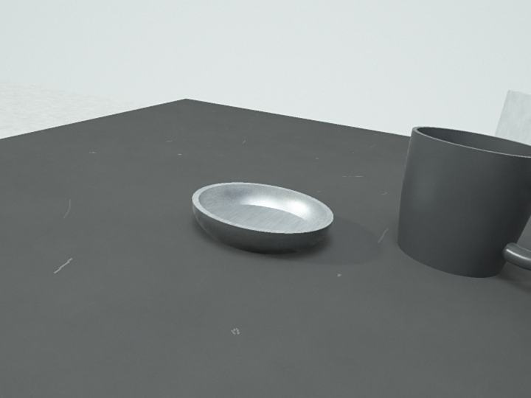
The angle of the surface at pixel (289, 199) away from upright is 16 degrees.
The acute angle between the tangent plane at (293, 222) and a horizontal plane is 0 degrees.
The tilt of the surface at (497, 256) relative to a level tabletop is 80 degrees.
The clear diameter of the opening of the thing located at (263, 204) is 74mm.
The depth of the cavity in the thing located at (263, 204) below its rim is 12mm.
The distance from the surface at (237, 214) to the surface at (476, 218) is 131mm.
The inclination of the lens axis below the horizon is 18 degrees.
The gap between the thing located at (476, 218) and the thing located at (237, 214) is 40mm.
